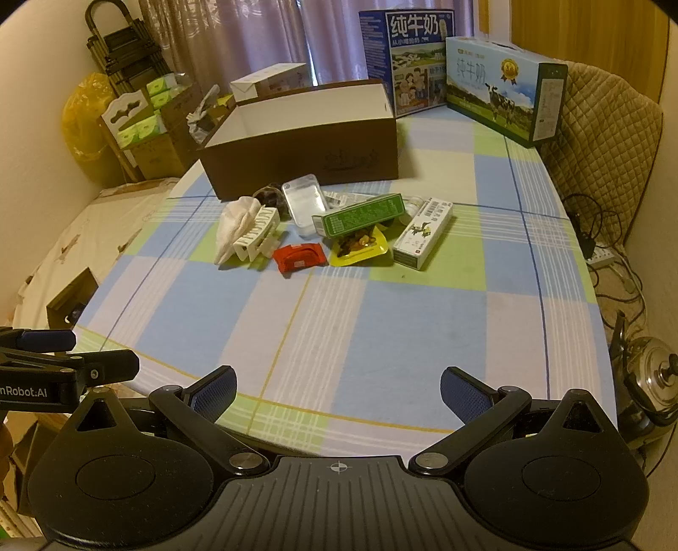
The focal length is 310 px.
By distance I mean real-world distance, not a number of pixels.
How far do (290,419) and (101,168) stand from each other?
182.4 centimetres

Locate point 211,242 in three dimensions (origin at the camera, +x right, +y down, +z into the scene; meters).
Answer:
(-0.211, -0.084, 0.492)

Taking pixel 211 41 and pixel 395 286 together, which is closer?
pixel 395 286

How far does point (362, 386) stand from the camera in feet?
1.010

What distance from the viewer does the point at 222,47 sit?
134.8cm

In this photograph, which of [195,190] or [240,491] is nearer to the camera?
[240,491]

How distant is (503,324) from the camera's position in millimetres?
324

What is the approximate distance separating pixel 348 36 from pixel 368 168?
51.67 inches

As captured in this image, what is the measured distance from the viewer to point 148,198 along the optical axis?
1.207 meters

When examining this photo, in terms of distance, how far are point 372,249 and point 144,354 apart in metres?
0.337

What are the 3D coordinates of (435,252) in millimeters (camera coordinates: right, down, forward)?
(129, -54, 406)

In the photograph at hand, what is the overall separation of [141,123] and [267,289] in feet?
3.992

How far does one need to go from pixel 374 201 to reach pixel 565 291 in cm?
27.8

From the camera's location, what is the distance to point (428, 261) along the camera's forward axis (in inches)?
15.66

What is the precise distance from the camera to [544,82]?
41.8cm

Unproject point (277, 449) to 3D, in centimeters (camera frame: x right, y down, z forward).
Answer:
(-6.0, 15.2, 28.0)

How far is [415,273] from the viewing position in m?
0.388

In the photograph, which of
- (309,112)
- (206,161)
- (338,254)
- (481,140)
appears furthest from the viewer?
(309,112)

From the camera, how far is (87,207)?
136.5 centimetres

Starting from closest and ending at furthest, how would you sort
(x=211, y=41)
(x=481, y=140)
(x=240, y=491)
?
(x=240, y=491), (x=481, y=140), (x=211, y=41)

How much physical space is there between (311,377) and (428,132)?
0.576m

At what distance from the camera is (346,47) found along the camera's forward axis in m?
1.280

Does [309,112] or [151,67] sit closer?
[309,112]
